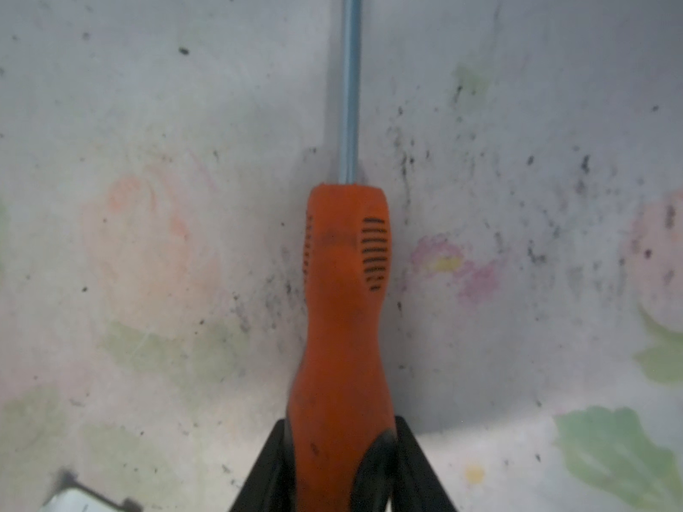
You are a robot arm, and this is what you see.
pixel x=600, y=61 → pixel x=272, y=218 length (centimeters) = 9
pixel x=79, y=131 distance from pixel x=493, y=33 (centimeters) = 12
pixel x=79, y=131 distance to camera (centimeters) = 8
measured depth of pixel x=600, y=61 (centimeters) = 8
